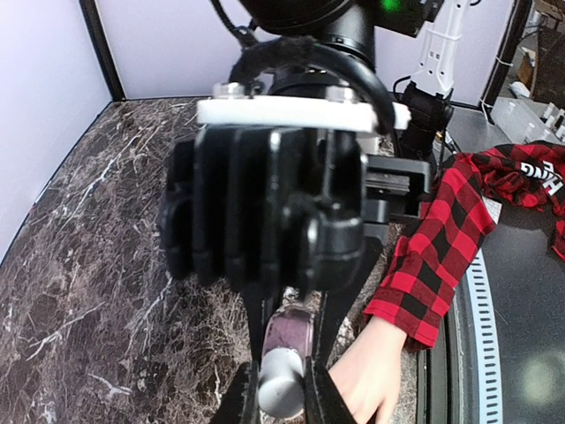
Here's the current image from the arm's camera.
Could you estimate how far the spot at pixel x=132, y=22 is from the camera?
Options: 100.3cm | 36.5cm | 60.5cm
60.5cm
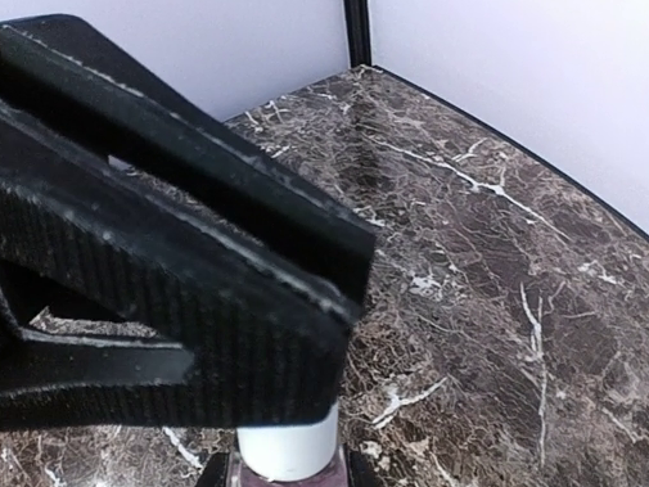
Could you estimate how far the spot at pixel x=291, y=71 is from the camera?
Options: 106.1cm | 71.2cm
71.2cm
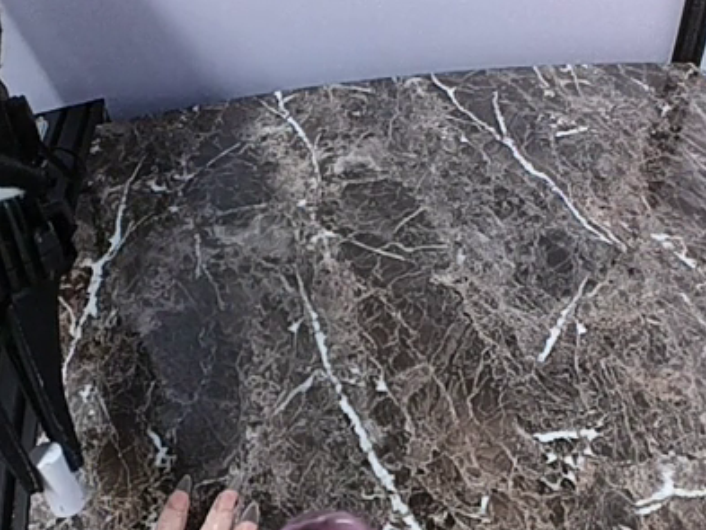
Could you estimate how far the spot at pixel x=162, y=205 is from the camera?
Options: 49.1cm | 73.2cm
49.1cm
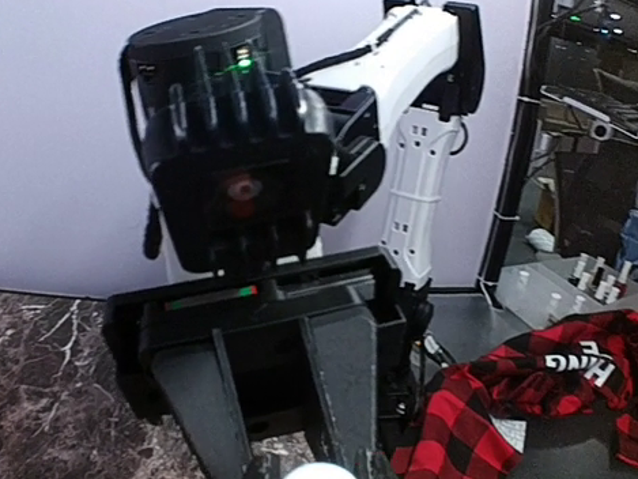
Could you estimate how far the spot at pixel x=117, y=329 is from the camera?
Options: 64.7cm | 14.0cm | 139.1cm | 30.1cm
14.0cm
